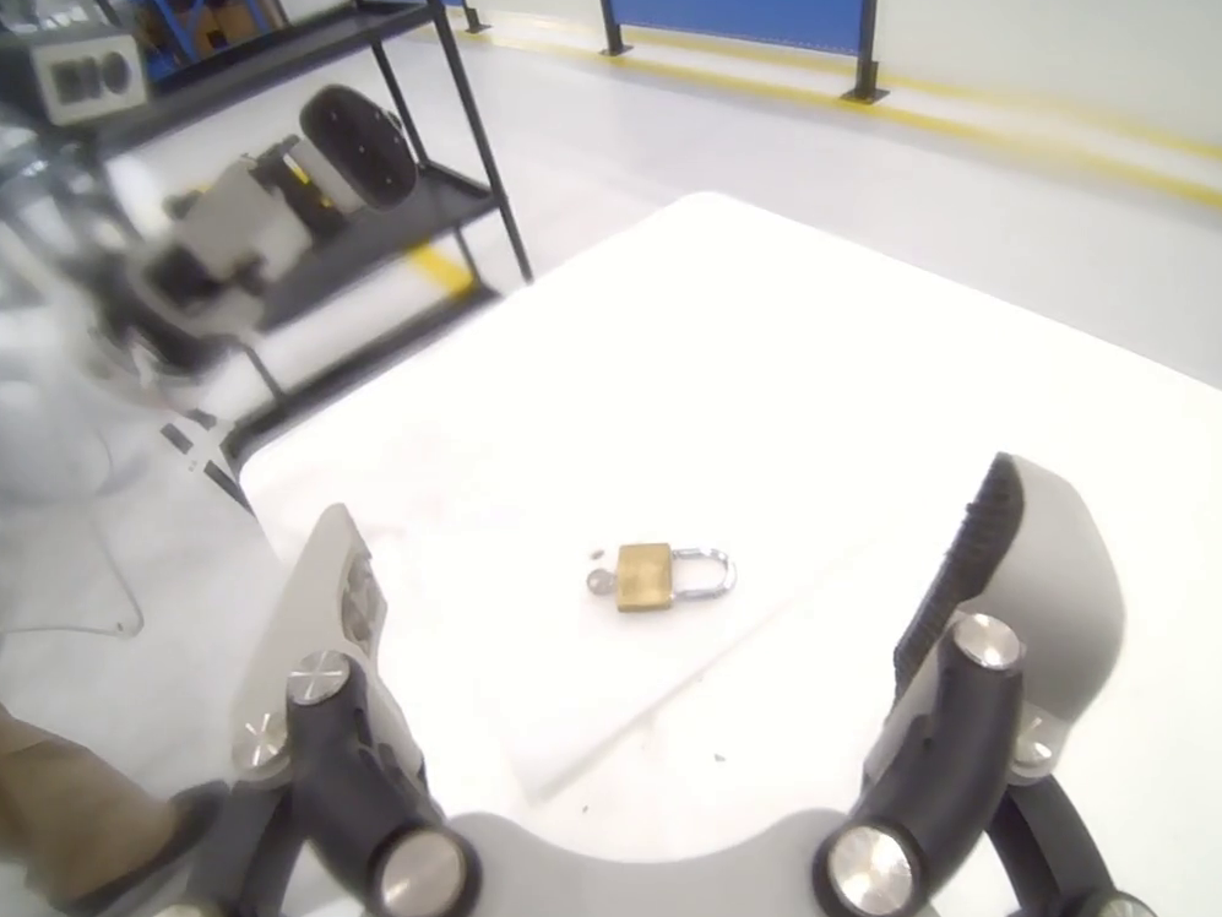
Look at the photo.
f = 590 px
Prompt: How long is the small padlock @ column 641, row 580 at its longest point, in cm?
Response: ~9.7 centimeters

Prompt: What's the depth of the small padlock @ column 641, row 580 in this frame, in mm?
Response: ~377 millimeters

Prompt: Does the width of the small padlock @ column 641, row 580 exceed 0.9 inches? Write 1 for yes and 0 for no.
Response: 1

